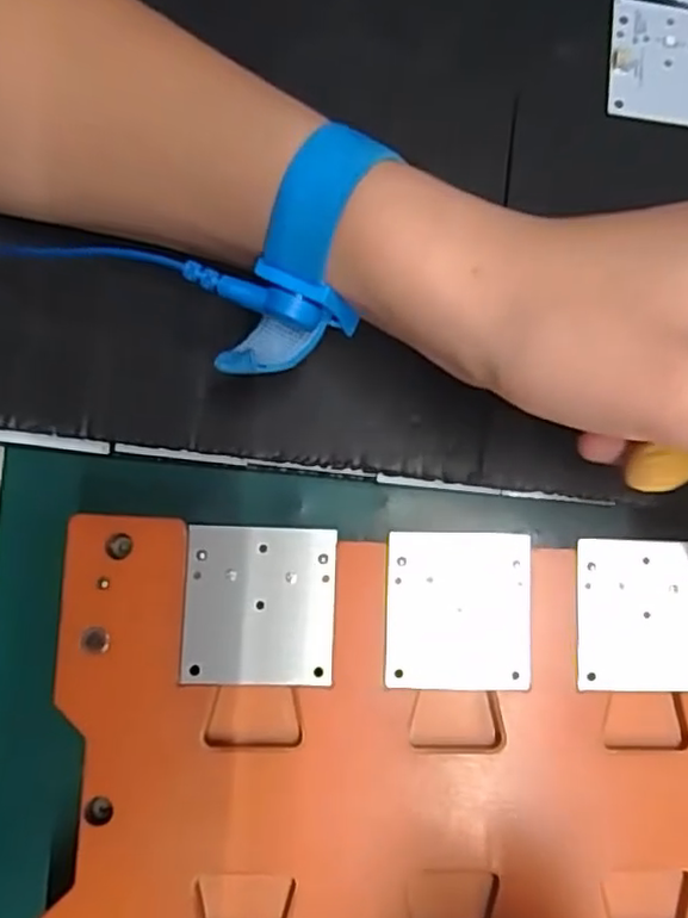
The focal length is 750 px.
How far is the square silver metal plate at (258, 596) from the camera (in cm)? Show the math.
Endpoints: (260, 527), (260, 685)
True size ≈ 4.8 cm
Size in the image = 685 - 527 = 158 px
Depth = focal length * true size / size in the image = 750 * 4.8 / 158 = 22.8 cm
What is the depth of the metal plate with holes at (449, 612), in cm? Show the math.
Endpoints: (457, 532), (457, 691)
True size ≈ 4.9 cm
Size in the image = 691 - 532 = 159 px
Depth = focal length * true size / size in the image = 750 * 4.9 / 159 = 23.1 cm
